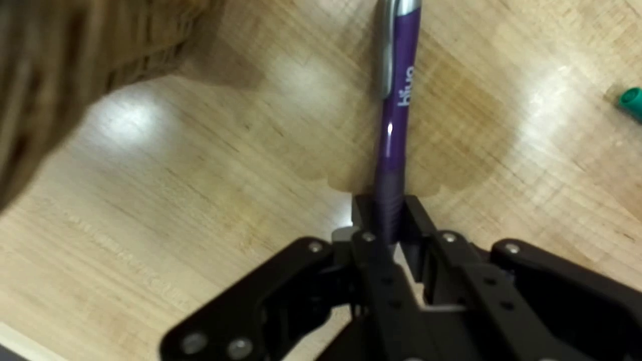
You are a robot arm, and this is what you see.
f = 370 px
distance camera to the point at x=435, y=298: 0.124 meters.
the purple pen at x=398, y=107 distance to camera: 0.138 meters.
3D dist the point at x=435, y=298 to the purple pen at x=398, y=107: 0.069 meters.
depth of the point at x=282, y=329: 0.100 meters.
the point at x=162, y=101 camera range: 0.165 meters.
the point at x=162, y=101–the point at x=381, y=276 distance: 0.126 meters.
